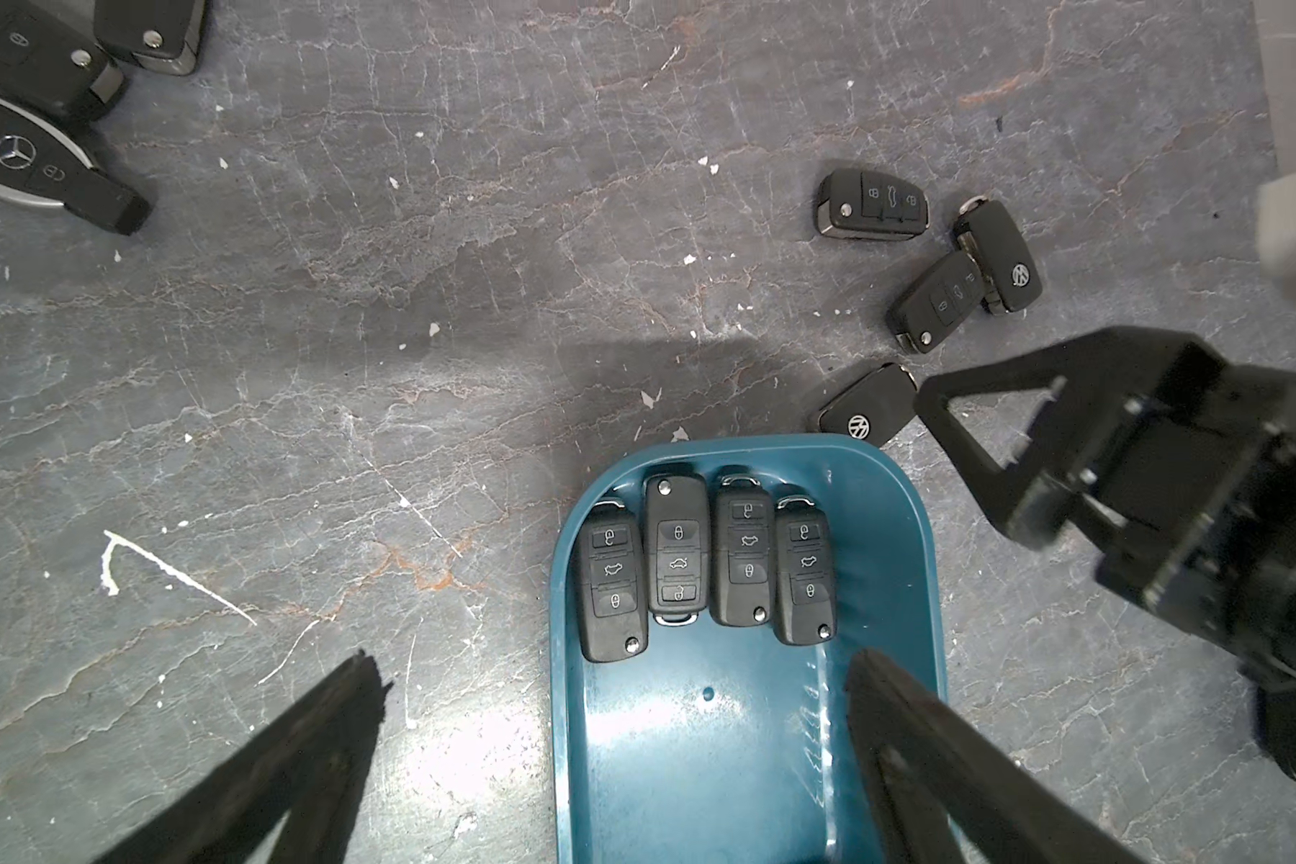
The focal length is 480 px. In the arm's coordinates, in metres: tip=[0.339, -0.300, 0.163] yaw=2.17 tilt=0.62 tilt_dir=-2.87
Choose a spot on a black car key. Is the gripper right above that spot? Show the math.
Black car key: at (612, 604)
Spot straight below the gripper: (562, 586)
Gap right in the image ≈ 0.028 m
Gap up in the image ≈ -0.018 m
Image right, in the arm's axes = (cos(yaw), sin(yaw)) = (cos(2.17), sin(2.17)) = (-0.564, 0.826)
Image up, in the arm's axes = (-sin(yaw), cos(yaw)) = (-0.826, -0.564)
Move = gap right × image right + gap up × image up = 0.028 × (-0.564, 0.826) + (-0.018) × (-0.826, -0.564) = (-0.001, 0.033) m
New position = tip + move = (0.339, -0.300) + (-0.001, 0.033) = (0.338, -0.267) m
Length of the move = √((-0.001)² + 0.033²) = 0.033 m
Lined up (within 0.02 m)? 0.033 ≥ 0.02, so no
